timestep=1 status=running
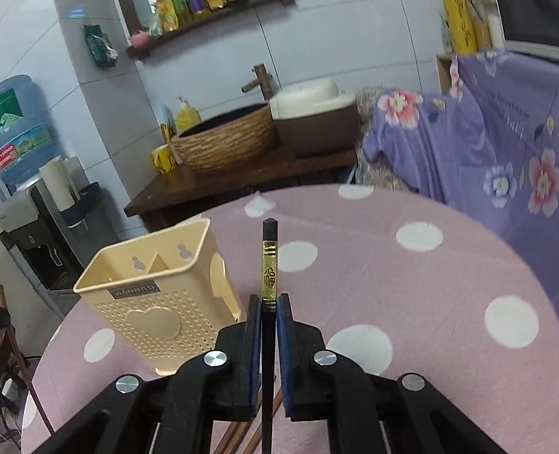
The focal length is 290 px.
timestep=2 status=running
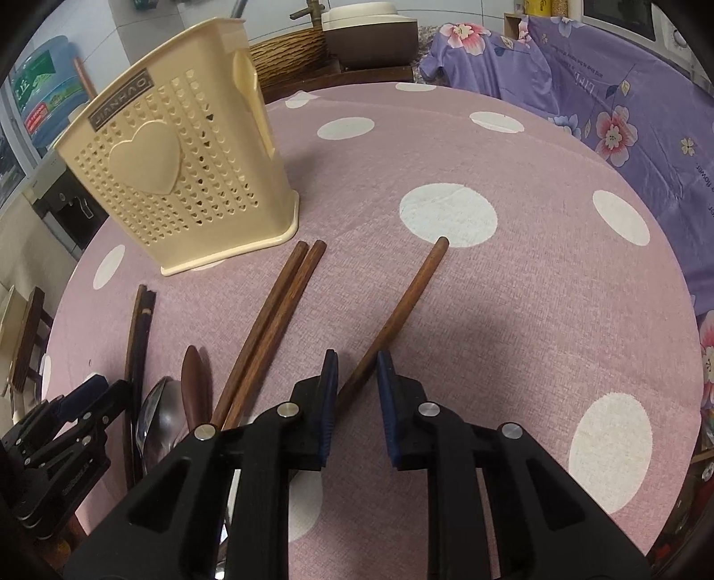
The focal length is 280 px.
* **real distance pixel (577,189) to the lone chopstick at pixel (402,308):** 20.8 cm
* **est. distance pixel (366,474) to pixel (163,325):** 17.4 cm
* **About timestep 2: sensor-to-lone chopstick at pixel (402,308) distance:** 14.2 cm
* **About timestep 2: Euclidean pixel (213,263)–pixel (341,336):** 12.3 cm
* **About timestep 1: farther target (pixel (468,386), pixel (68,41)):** pixel (68,41)
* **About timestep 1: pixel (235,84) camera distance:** 108.6 cm
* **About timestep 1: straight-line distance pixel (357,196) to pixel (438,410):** 49.3 cm
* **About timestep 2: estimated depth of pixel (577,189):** 17.9 cm
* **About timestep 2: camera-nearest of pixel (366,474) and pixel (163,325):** pixel (366,474)
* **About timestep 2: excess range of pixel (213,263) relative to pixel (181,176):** 6.2 cm
